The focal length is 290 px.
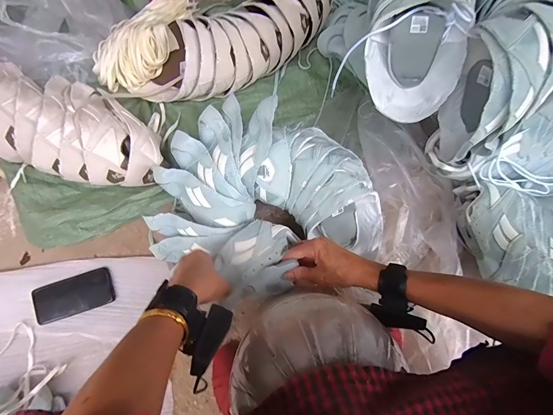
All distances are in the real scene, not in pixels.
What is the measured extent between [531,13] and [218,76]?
51.4cm

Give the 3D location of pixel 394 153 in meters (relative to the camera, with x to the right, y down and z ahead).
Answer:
(0.256, -0.117, 0.635)

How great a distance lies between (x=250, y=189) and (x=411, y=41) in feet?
1.20

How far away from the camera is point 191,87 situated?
0.61m

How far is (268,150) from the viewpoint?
49.5 centimetres

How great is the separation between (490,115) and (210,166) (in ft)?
1.47

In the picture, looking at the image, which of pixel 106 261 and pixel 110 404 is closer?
pixel 110 404

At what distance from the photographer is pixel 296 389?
244 millimetres

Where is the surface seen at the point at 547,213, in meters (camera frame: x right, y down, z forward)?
(0.472, 0.011, 0.509)

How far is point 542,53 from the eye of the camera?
0.39 m

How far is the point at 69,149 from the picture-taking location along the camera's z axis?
52.1cm

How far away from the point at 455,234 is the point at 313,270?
35.8cm

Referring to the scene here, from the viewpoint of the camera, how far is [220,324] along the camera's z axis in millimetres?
328

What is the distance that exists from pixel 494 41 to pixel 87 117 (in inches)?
26.18

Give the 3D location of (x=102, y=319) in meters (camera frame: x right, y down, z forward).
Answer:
(-0.353, 0.228, 0.593)

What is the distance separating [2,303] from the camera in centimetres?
58.6

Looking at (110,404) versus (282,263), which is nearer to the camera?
(110,404)

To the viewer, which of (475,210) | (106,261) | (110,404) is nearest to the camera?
(110,404)

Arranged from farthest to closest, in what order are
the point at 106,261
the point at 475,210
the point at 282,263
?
the point at 106,261 > the point at 475,210 > the point at 282,263

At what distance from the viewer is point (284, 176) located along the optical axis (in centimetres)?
51.6

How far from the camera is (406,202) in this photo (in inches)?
23.25

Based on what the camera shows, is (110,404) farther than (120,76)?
No

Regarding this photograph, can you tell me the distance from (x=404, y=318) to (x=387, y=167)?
347mm
